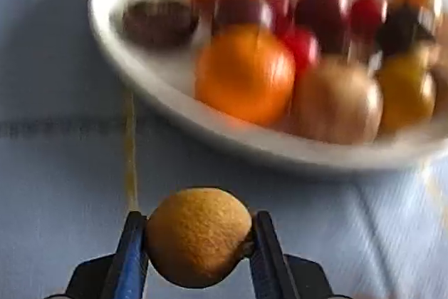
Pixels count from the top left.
> Compared to the dark wrinkled fruit seen at (154, 22), is the orange seen at (245, 71) more to the left or to the right in this photo?
right
> Is the red tomato seen at (300, 41) to the right of the dark wrinkled fruit seen at (154, 22) or to the left of it, in the image?
right
> To get to the dark wrinkled fruit seen at (154, 22), does the orange seen at (245, 71) need to travel up or down in the frame?
up
